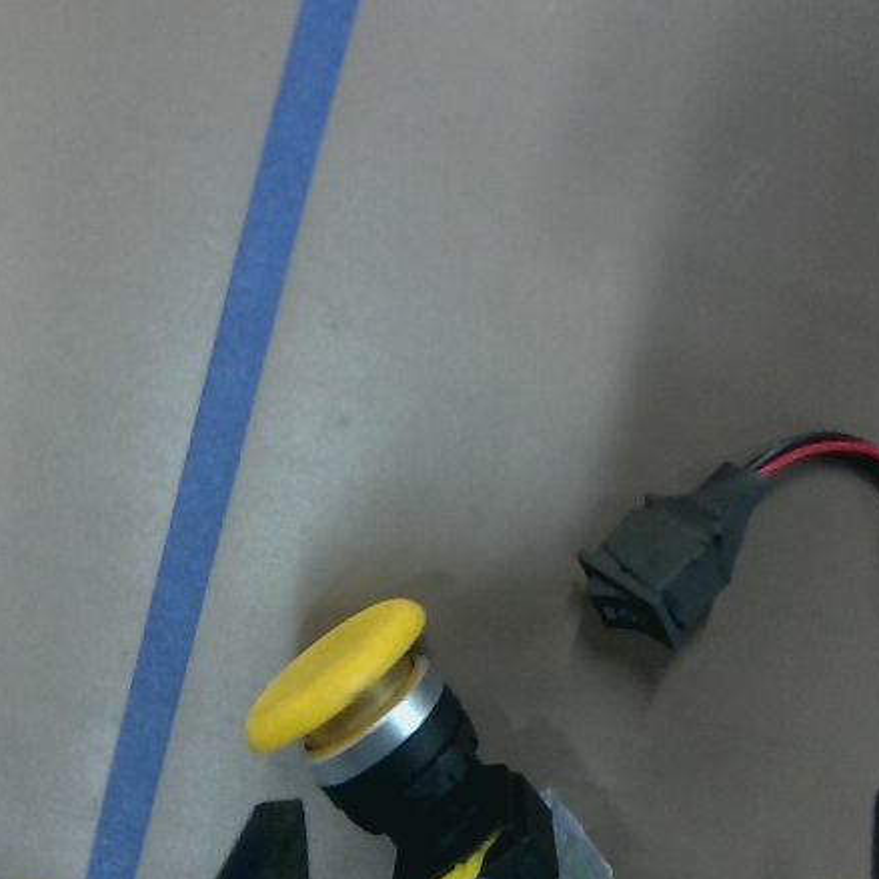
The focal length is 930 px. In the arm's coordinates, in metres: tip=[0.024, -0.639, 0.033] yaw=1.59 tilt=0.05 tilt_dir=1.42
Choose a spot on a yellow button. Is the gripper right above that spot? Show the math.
Yellow button: pixel (355, 651)
Spot straight below the gripper: (562, 737)
Offset right in the image ≈ -0.038 m
Offset up in the image ≈ 0.029 m
Image right, in the arm's axes = (cos(yaw), sin(yaw)) = (cos(1.59), sin(1.59)) = (-0.019, 1.000)
Image up, in the arm's axes = (-sin(yaw), cos(yaw)) = (-1.000, -0.019)
Move = offset right × image right + offset up × image up = -0.038 × (-0.019, 1.000) + 0.029 × (-1.000, -0.019) = (-0.028, -0.039) m
Target = tip + move = (0.024, -0.639) + (-0.028, -0.039) = (-0.004, -0.678) m
Distance to move = √((-0.028)² + (-0.039)²) = 0.048 m
Lined up (within 0.02 m)? 0.048 ≥ 0.02, so no
